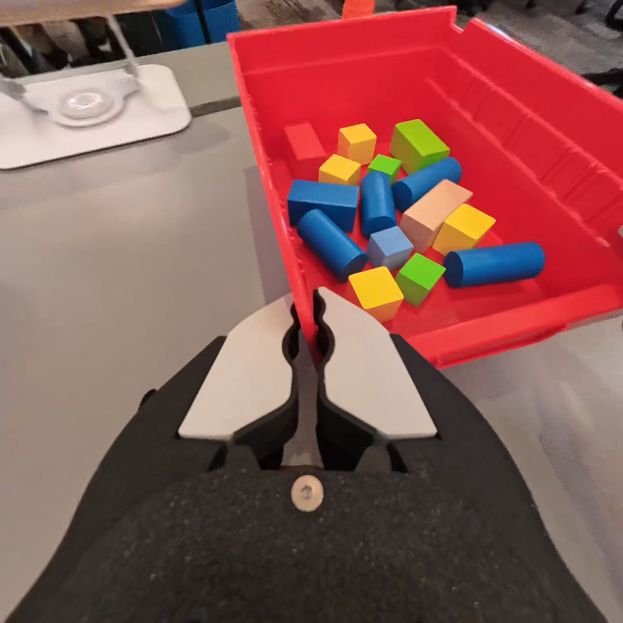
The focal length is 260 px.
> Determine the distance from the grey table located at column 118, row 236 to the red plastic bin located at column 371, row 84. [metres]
About 0.298 metres.
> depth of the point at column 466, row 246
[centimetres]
20.9 centimetres, roughly.
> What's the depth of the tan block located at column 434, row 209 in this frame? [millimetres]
Somewhere near 220 millimetres.
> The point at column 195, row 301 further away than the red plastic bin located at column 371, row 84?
No
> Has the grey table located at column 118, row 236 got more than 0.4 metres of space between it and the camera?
No
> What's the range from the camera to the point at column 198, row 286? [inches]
The point at column 198, row 286 sits about 9.3 inches away.
